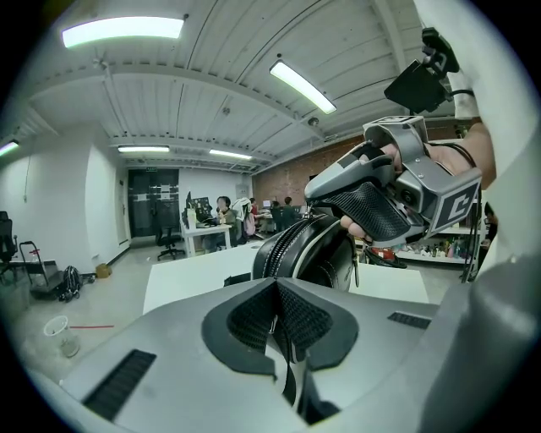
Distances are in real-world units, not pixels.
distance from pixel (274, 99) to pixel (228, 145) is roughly 193.6 cm
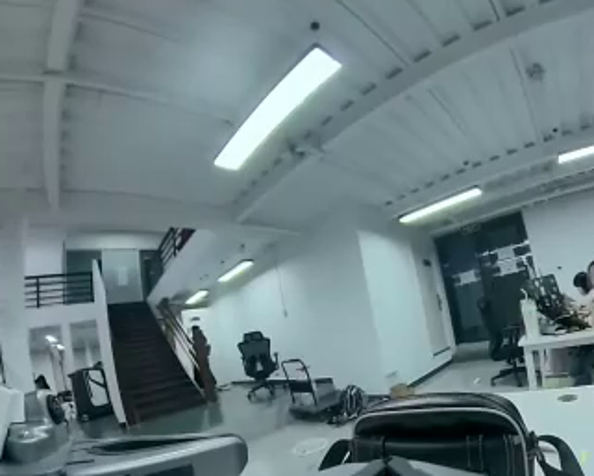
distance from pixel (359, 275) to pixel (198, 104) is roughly 252.1 cm
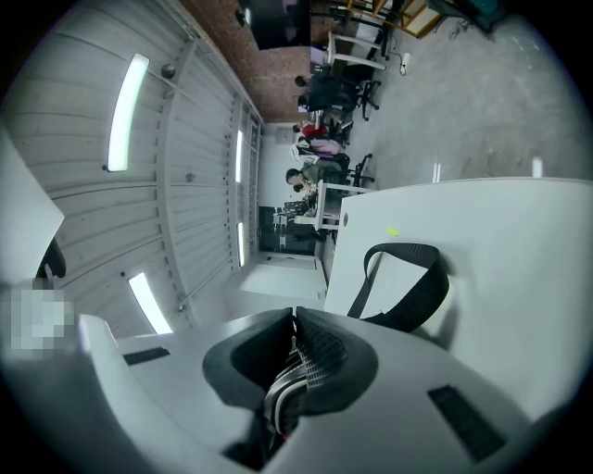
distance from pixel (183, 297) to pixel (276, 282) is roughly 221.0 cm
